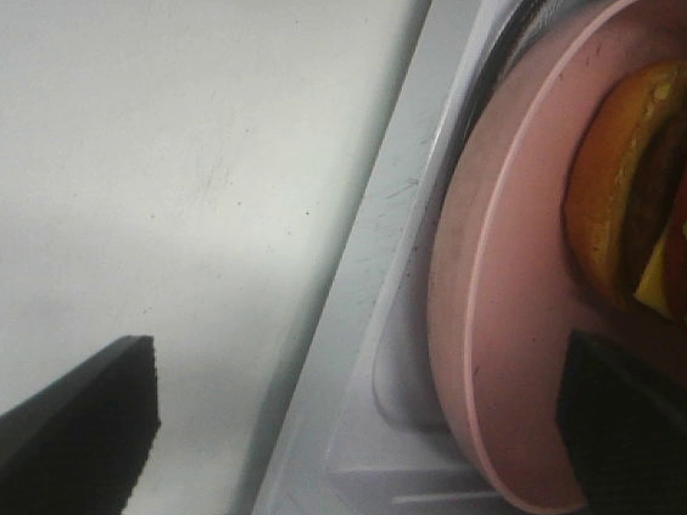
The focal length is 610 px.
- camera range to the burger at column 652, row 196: 221 mm
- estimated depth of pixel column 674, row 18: 240 mm
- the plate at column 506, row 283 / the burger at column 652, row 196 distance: 63 mm
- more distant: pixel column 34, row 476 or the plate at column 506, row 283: the plate at column 506, row 283
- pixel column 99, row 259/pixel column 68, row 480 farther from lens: pixel column 99, row 259
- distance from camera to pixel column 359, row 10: 234 mm
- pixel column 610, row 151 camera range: 229 mm
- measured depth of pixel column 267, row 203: 234 mm
